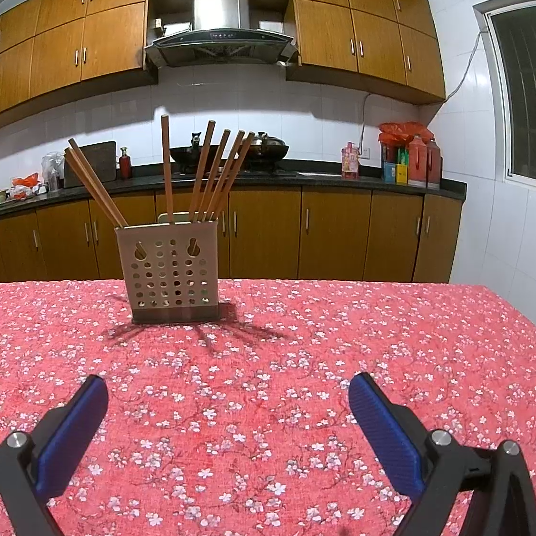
(1) What would you say the width of the utensil holder is?
Solution: Maybe 12.8 cm.
(2) ok so the utensil holder and the red floral cloth, which one is further away from the camera in this shot
Solution: The utensil holder, it's more distant.
